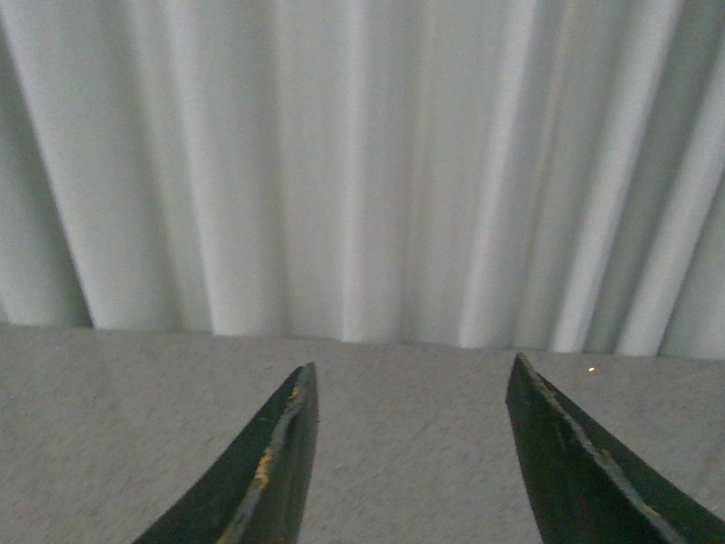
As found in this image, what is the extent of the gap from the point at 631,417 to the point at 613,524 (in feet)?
1.54

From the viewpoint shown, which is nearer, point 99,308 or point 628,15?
point 628,15

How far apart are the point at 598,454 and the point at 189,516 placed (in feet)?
0.20

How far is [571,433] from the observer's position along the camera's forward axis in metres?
0.07

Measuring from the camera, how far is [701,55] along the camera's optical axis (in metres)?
0.43

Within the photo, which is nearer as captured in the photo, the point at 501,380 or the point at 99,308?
the point at 501,380

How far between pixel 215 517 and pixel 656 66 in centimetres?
49.4

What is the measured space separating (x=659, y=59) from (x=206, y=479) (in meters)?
0.49

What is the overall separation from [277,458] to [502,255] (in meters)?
0.48

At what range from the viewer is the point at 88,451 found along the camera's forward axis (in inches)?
16.17

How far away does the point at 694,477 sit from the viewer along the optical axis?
0.39 meters

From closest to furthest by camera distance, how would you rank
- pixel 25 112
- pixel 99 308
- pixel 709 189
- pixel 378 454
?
pixel 378 454, pixel 709 189, pixel 25 112, pixel 99 308

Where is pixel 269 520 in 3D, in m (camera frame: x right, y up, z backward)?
(-0.013, -0.036, -0.067)

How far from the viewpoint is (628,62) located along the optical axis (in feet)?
1.39

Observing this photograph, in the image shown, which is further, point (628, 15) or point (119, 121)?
point (119, 121)

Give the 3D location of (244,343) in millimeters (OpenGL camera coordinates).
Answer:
(-144, -87, -567)

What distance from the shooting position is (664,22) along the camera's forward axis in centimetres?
39.4

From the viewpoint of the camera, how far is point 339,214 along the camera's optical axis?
511 mm

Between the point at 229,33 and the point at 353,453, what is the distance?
15.83 inches

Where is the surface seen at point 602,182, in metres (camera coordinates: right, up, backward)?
(0.243, 0.091, -0.470)

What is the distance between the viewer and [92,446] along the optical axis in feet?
1.36

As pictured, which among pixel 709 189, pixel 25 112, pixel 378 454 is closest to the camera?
pixel 378 454

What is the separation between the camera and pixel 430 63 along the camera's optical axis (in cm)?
44.9
